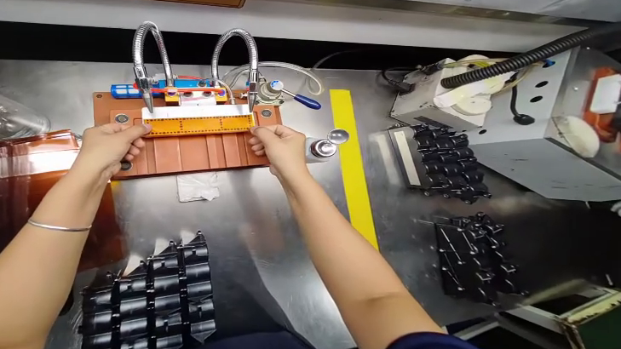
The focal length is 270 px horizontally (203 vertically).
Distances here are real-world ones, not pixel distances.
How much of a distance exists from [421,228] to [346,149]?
0.289m

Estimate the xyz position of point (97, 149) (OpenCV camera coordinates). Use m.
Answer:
(-0.240, -0.032, 0.256)

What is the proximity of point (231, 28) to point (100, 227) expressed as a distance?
459 millimetres

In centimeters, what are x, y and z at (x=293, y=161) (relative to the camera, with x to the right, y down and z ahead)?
(-2.2, -2.4, 37.0)

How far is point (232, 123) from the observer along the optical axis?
0.383 m

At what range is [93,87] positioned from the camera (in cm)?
36.5

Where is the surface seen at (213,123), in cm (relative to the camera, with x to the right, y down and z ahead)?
(-13.9, -9.7, 36.9)

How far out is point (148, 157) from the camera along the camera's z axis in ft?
1.161

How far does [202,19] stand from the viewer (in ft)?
0.969

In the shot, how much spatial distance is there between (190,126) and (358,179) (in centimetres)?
38.7

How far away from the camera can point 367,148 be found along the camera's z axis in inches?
25.31

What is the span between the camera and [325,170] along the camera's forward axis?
60.5 centimetres

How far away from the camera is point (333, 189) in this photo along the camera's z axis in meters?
0.609

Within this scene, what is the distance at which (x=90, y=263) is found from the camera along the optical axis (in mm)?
391

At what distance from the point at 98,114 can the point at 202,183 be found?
0.771ft

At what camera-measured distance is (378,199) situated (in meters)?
0.640
